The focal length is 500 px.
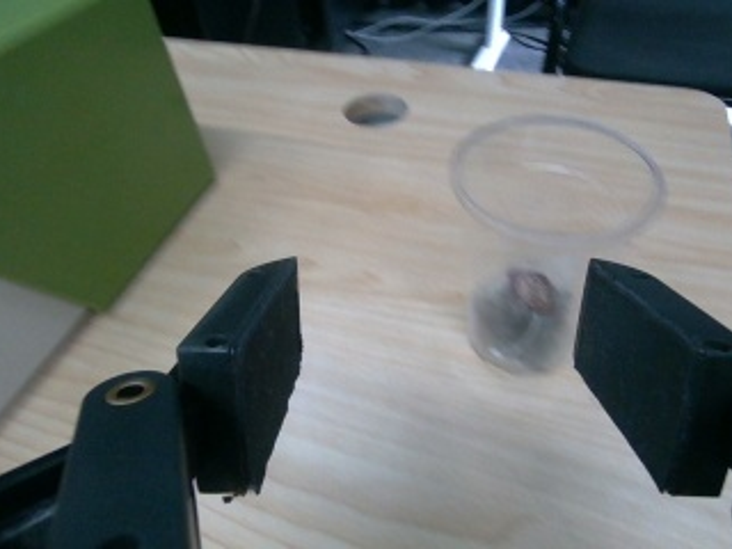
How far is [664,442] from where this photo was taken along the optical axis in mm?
74

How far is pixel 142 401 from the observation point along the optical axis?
0.066 m

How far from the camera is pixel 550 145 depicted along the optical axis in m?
0.153

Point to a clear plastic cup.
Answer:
(547,241)

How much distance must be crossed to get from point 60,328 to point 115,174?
0.263ft

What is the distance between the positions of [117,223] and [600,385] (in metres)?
0.247

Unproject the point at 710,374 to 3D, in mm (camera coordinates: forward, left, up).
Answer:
(67, -48, -14)

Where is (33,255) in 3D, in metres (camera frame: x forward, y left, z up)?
(0.221, 0.144, 0.008)

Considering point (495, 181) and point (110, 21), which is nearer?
point (495, 181)

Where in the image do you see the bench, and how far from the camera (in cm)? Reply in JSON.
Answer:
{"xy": [364, 229], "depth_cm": 29.4}

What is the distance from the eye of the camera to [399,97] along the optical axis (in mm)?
397

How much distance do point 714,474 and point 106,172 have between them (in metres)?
0.267

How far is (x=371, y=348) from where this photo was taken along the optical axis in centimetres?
23.6

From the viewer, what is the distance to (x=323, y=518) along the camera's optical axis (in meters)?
0.187

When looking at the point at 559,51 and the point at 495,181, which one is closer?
the point at 495,181

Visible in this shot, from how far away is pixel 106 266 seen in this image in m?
0.261

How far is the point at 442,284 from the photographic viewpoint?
0.848 ft

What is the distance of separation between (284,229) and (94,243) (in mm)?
100
